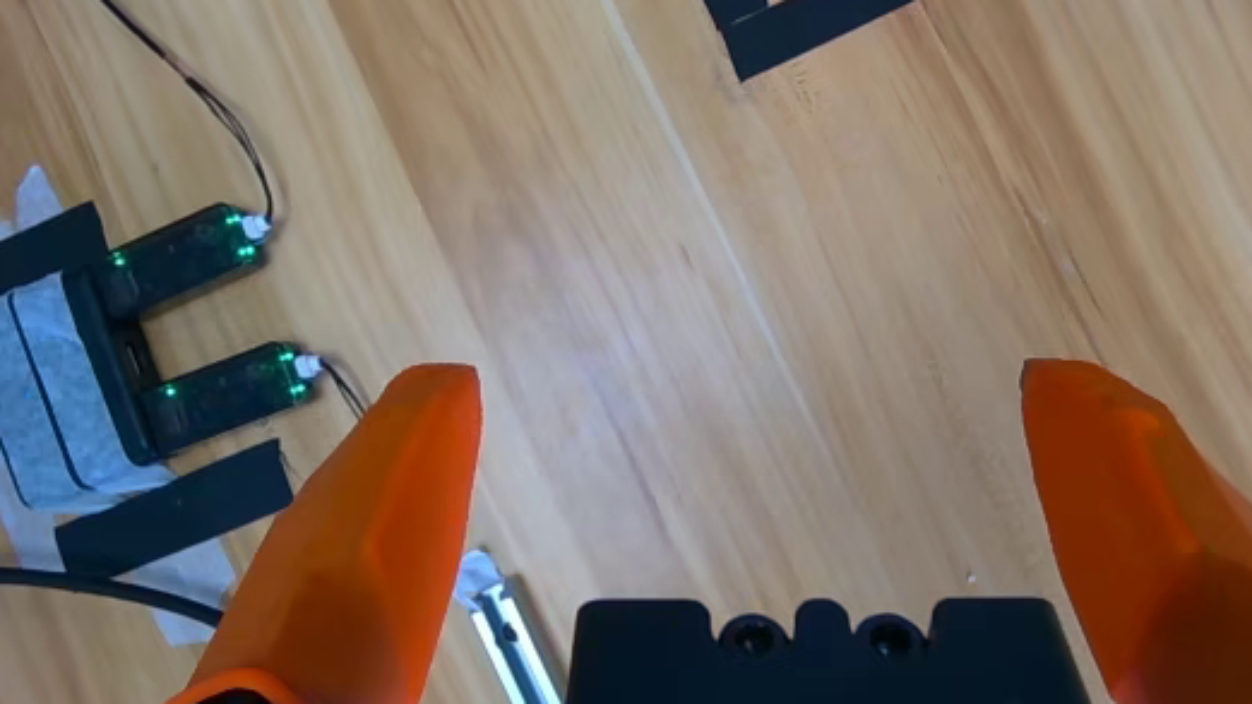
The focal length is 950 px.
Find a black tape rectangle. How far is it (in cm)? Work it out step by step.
Pixel: (243, 488)
Endpoints: (63, 560), (283, 472)
Size in pixels = sqrt((283 - 63)^2 + (560 - 472)^2) = 237 px
Actual size: about 8.8 cm
Distance from the camera = focal length * actual size / size in pixels = 950 * 8.8 / 237 = 35.3 cm
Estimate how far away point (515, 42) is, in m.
0.329
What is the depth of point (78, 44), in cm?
33.8
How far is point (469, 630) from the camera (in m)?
0.322
